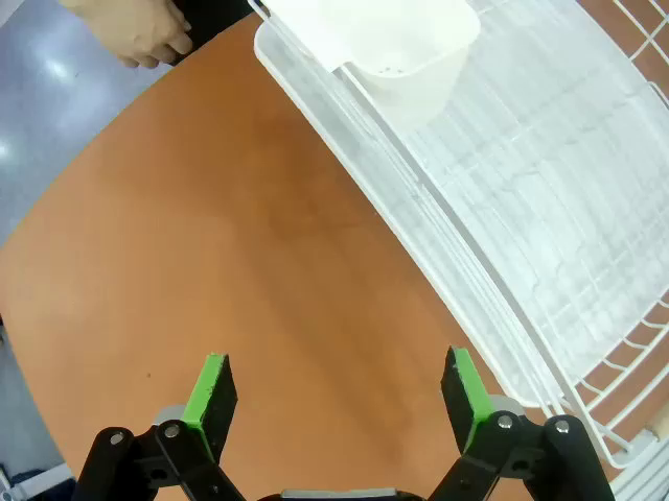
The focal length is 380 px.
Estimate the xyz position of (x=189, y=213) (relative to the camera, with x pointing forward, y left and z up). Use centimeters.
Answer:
(32.2, 12.9, 3.8)

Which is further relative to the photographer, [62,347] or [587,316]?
[62,347]

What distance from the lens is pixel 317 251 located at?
0.304 metres

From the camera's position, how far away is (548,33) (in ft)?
0.973

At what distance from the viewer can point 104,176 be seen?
0.338 meters

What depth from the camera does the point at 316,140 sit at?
31.6 cm

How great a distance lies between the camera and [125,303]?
0.320 meters

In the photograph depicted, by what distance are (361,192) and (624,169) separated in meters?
0.253

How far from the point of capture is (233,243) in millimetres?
313

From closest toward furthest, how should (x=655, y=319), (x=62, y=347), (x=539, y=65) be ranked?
(x=655, y=319), (x=539, y=65), (x=62, y=347)

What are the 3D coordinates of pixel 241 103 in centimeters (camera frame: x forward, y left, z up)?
(32.8, 8.6, 14.3)

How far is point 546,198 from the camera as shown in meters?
0.281

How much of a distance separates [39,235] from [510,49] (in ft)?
1.770

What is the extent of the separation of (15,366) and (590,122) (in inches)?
72.32

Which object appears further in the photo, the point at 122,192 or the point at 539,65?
the point at 122,192

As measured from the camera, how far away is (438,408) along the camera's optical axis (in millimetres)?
278

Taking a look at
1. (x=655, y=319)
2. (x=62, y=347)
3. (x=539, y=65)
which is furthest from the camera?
(x=62, y=347)

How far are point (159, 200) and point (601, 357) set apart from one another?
16.61 inches

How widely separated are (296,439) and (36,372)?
31.8 centimetres

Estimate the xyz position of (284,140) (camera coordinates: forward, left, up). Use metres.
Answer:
(0.319, 0.043, 0.101)

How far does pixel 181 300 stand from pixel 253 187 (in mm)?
117

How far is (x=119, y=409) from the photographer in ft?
1.016

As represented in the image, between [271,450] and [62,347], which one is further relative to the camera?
[62,347]
